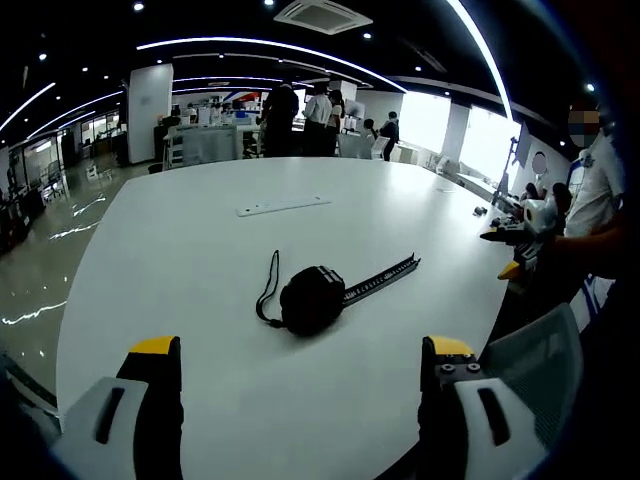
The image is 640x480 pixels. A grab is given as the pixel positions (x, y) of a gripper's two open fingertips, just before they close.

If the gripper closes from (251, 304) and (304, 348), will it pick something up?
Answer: No

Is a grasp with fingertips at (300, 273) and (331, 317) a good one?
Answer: Yes

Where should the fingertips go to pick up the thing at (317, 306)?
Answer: [[284, 282], [349, 302]]

